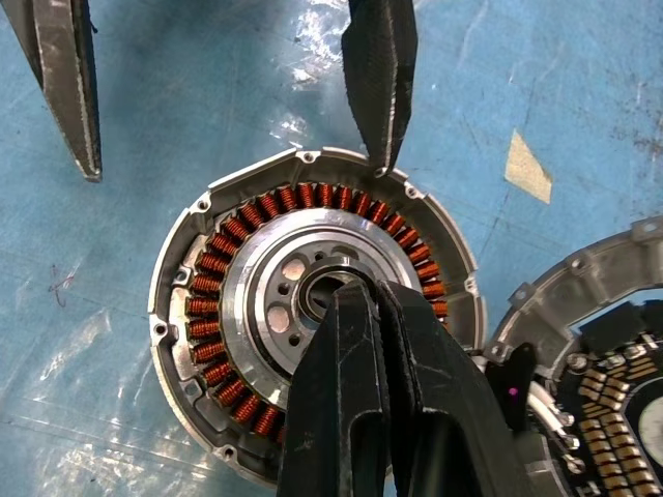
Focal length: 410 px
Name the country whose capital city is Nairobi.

Kenya

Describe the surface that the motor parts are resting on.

A scuffed, shiny blue work surface

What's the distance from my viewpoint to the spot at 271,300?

Approximately 10.9cm.

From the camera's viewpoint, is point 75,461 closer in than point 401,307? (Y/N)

N.

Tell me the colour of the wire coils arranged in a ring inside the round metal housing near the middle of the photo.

The coils are a reddish copper colour.

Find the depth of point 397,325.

Approximately 7.5cm.

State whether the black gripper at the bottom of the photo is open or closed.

The gripper looks closed, with its two black fingers together.

